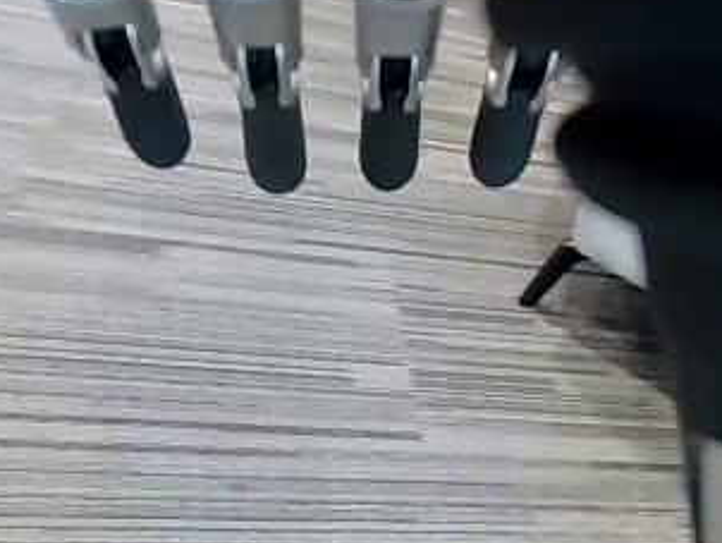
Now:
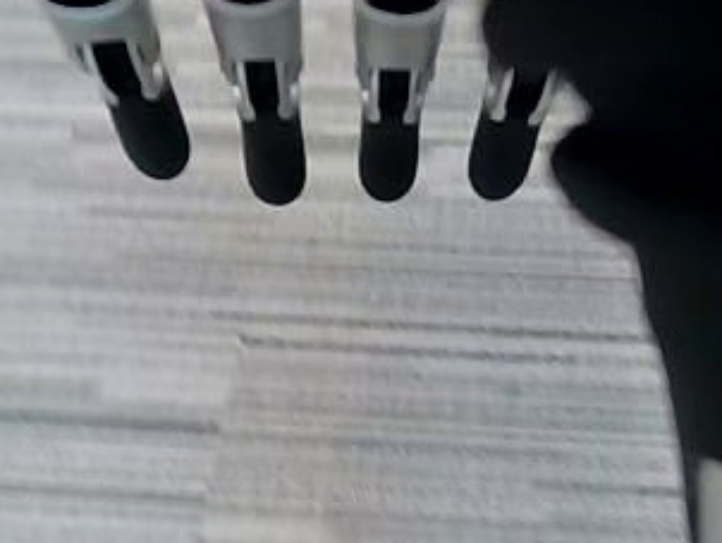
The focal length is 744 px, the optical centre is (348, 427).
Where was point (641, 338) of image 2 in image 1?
[363, 430]
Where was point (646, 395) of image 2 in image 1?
[365, 485]
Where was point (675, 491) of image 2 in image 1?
out of view
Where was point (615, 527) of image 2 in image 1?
out of view
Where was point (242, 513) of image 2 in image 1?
out of view
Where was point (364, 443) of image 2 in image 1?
out of view
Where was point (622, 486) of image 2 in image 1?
out of view
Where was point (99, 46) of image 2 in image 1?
on the gripper
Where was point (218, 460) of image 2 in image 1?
out of view
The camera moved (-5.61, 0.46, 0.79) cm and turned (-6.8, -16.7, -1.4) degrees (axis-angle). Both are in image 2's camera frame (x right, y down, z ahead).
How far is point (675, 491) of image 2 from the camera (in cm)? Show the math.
Same point in image 1: out of view, so can't triangulate
Depth ~ 68.2 cm
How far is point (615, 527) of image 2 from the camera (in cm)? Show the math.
Same point in image 1: out of view, so can't triangulate
Depth ~ 66.5 cm
